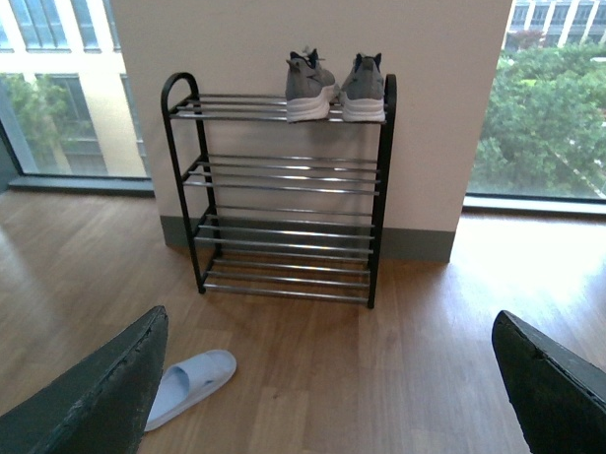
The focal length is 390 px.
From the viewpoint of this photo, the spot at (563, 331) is 95.0 cm away.
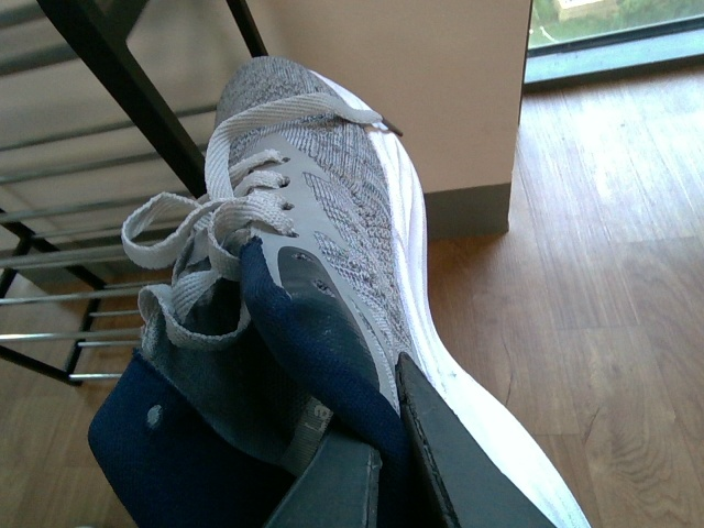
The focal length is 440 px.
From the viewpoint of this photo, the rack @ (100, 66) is 26.7 cm away.
